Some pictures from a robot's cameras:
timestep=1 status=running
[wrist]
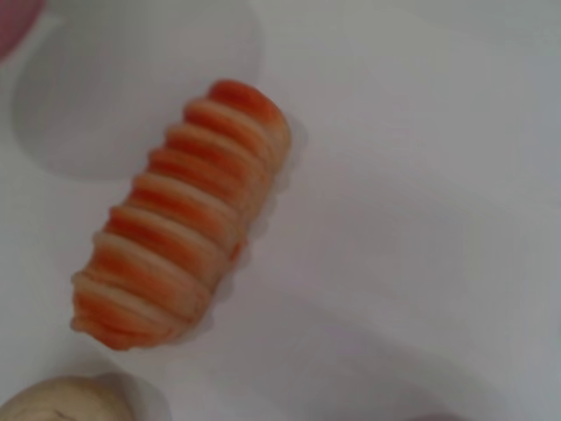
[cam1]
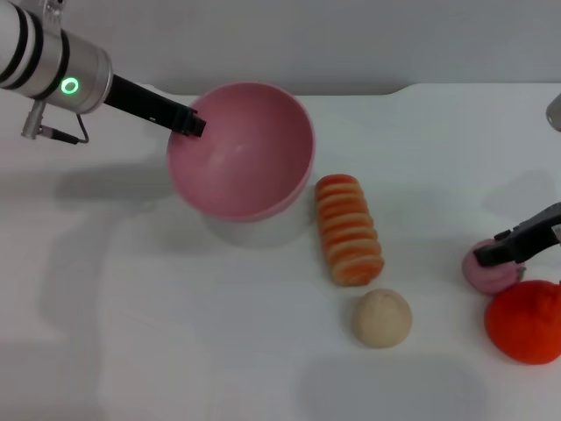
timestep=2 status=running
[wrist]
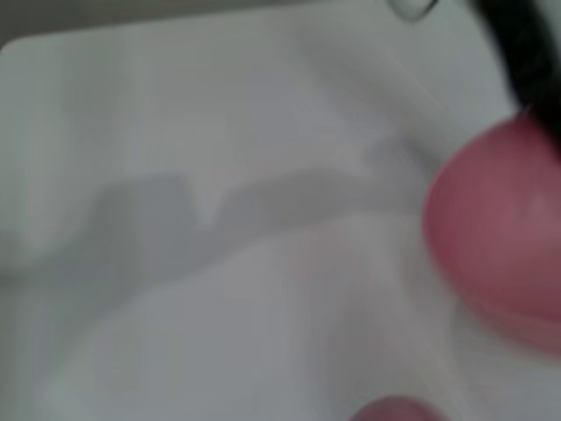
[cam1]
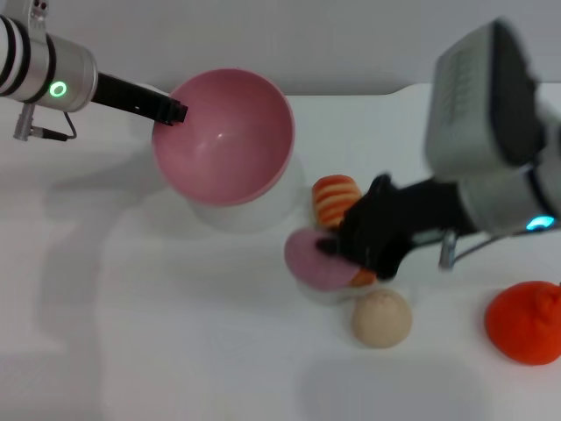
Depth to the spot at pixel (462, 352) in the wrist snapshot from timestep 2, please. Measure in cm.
The camera is 35.2 cm from the spot at pixel (462, 352) in the wrist snapshot from timestep 2.
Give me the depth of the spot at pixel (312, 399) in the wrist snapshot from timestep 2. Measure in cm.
33.6 cm.
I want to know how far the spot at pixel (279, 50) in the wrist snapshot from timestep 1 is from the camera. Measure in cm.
31.2 cm.
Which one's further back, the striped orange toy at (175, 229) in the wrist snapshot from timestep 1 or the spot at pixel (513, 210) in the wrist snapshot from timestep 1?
The spot at pixel (513, 210) in the wrist snapshot from timestep 1 is further.
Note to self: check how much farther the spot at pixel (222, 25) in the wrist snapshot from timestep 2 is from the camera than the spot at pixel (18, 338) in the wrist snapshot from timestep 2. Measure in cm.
by 27.4 cm
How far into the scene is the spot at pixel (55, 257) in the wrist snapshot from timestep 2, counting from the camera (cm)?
Looks like 41.0 cm.
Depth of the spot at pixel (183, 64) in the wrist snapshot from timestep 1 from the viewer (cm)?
Approximately 31.4 cm.
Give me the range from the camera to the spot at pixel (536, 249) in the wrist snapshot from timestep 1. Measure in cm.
Maybe 25.1 cm.
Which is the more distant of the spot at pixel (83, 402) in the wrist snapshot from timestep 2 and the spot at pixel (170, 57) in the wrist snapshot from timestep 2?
The spot at pixel (170, 57) in the wrist snapshot from timestep 2 is more distant.
